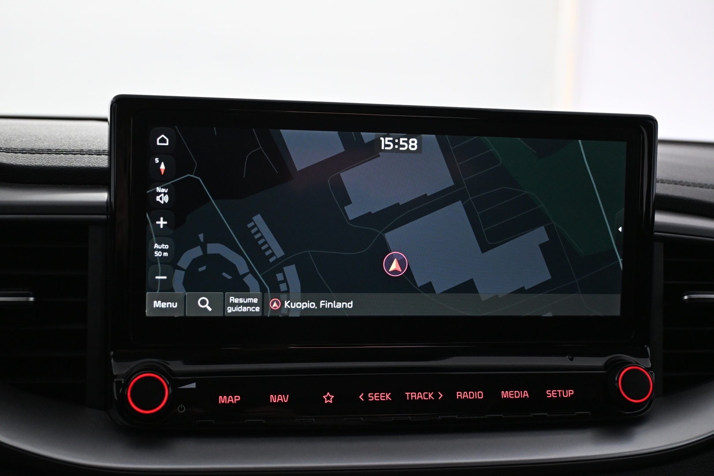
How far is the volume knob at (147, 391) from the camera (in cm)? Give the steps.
Edges: (126, 393), (169, 393)
True size ≈ 2.0 cm
Size in pixels = 169 − 126 = 43 px
Focal length ≈ 850 px
Depth = focal length × true size / size in pixels = 850 × 2.0 / 43 = 39.5 cm
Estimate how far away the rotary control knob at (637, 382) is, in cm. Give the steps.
Edges: (635, 365), (635, 403)
True size ≈ 1.9 cm
Size in pixels = 403 − 365 = 38 px
Depth = focal length × true size / size in pixels = 850 × 1.9 / 38 = 42.5 cm
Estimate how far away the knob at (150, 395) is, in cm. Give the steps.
Edges: (126, 393), (169, 393)
True size ≈ 1.9 cm
Size in pixels = 169 − 126 = 43 px
Depth = focal length × true size / size in pixels = 850 × 1.9 / 43 = 37.6 cm
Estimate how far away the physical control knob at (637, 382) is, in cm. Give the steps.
Edges: (634, 365), (634, 403)
True size ≈ 1.9 cm
Size in pixels = 403 − 365 = 38 px
Depth = focal length × true size / size in pixels = 850 × 1.9 / 38 = 42.5 cm
